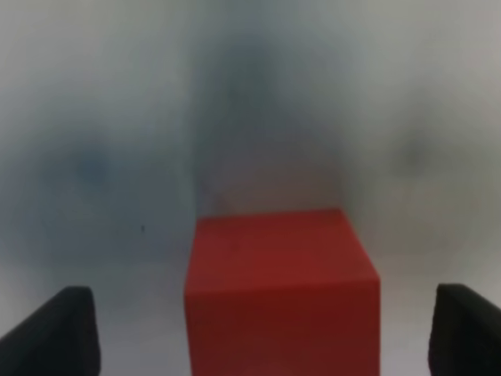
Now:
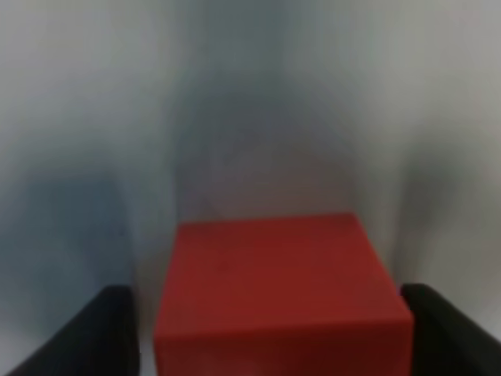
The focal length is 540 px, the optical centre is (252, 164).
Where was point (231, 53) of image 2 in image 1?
[244, 71]
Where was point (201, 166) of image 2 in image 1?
[219, 165]
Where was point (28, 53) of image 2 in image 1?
[80, 73]
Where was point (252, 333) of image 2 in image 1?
[263, 289]
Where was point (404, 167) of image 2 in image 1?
[389, 165]
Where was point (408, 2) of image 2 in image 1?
[389, 29]
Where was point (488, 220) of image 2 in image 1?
[462, 210]
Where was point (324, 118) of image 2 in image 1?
[321, 125]
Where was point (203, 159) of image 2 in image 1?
[221, 159]
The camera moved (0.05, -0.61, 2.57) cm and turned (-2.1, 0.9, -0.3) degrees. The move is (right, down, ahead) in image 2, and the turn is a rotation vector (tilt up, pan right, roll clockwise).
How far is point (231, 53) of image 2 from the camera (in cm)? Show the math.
Same point in image 1: (244, 71)
Lens distortion: small
With the camera's turn undone = (244, 71) rotated by (2.1, -0.9, 0.3) degrees = (236, 50)
Shift in x = 236 - 231 = 5 px, too small to triangulate
Estimated depth ≈ 12.1 cm
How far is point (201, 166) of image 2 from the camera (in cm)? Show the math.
Same point in image 1: (219, 165)
Lens distortion: small
With the camera's turn undone = (219, 165) rotated by (2.1, -0.9, 0.3) degrees = (211, 145)
Shift in y = 145 - 166 = -21 px
Pixels from centre = 145 - 164 = -19 px
Depth = (focal length · move down - pixels from centre · move ahead) / shift = (540 · (-0.61) - (-19) · 2.57) / (-21) = (-329.4 - (-48.83)) / (-21) = -280.57 / (-21) = 13.4 cm
